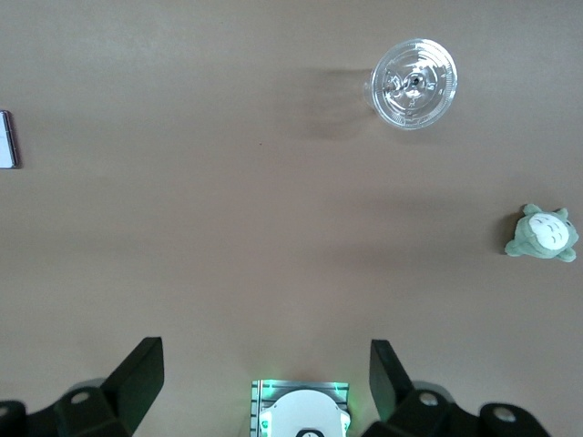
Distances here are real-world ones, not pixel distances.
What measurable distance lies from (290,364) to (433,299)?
302mm

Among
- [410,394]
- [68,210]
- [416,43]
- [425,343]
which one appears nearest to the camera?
[410,394]

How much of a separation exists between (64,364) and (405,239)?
27.13 inches

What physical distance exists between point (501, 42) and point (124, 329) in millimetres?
794

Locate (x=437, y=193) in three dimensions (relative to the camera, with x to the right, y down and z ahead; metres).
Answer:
(0.241, -0.044, 0.589)

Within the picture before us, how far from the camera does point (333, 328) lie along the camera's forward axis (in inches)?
26.22

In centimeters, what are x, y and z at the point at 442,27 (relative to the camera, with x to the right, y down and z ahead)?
(21.7, -28.1, 51.1)

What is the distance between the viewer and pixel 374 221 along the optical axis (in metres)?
0.602

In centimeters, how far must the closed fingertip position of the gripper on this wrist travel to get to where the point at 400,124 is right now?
33.4

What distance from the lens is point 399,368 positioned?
12.3cm

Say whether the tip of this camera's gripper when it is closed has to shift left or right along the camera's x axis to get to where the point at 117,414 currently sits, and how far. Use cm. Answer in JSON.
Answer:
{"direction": "left", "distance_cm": 4.6}

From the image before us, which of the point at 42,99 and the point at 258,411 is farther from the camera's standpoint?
the point at 258,411

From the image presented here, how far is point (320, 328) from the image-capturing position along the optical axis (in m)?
0.665

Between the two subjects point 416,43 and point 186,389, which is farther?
point 186,389

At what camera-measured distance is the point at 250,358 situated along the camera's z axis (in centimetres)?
68.3

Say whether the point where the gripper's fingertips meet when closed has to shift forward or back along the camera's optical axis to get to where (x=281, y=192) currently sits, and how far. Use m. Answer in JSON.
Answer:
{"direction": "forward", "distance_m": 0.418}

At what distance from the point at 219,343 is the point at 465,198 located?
0.515 meters

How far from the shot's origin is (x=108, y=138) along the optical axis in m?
0.547

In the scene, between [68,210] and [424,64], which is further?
[68,210]

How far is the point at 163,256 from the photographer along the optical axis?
2.006 ft

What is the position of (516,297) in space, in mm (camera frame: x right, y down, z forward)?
(416, 145, 654)

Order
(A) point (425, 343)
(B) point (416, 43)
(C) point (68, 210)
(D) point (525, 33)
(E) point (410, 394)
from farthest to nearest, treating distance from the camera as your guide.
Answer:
(A) point (425, 343) > (C) point (68, 210) > (D) point (525, 33) > (B) point (416, 43) > (E) point (410, 394)

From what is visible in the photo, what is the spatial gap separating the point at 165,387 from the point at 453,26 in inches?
31.94

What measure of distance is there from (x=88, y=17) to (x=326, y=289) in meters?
0.560

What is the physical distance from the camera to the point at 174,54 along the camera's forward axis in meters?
0.513

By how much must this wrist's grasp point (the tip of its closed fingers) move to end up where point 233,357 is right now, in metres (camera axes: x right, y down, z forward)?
(-0.106, 0.207, 0.518)

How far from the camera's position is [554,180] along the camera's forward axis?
0.586m
